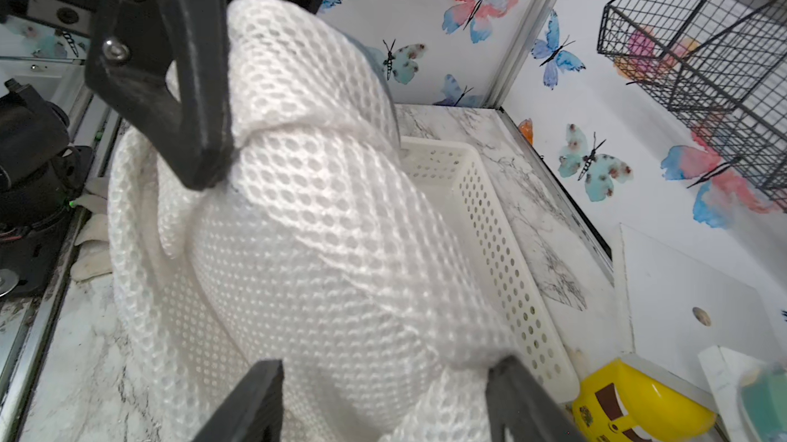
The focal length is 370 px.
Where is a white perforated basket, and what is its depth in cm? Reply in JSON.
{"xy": [442, 165], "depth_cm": 59.2}
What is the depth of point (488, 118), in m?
0.814
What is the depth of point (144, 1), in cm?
9.7
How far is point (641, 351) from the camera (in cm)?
30.6
